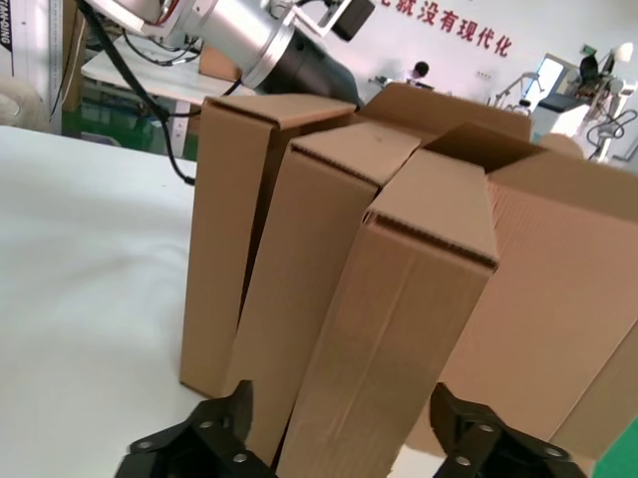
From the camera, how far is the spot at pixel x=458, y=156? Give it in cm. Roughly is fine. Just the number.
33
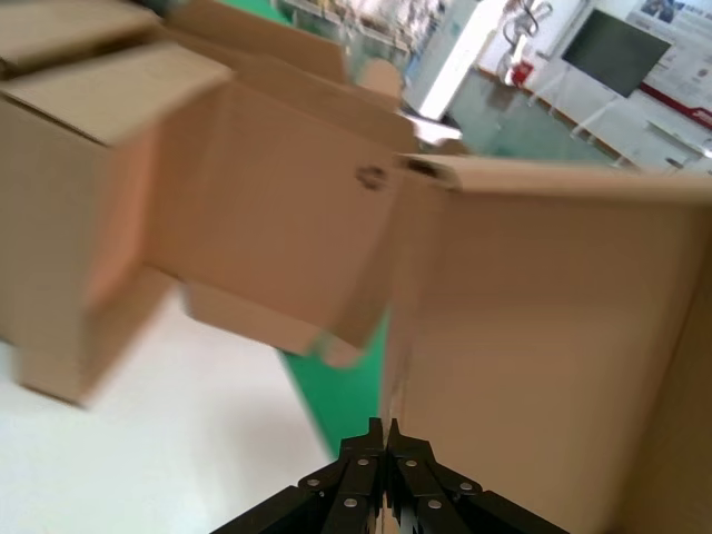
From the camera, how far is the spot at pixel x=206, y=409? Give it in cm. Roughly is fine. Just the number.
39
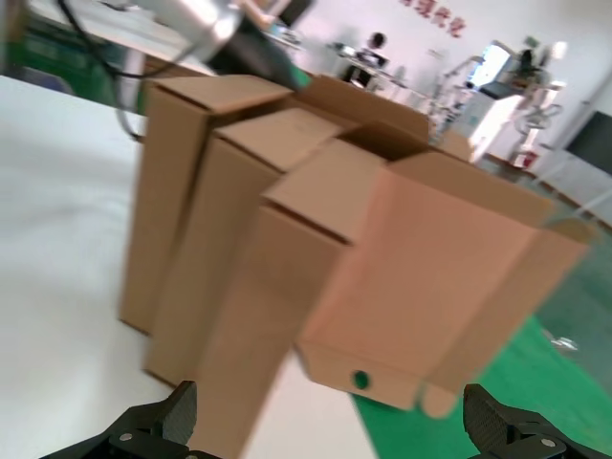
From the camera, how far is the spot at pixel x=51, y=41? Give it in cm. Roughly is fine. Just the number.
270
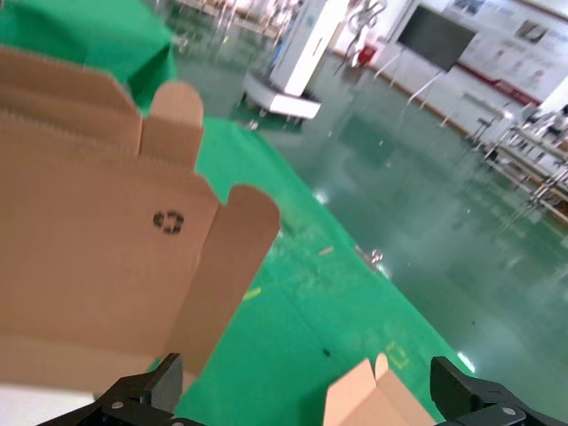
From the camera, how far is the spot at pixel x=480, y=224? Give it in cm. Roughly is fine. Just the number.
342
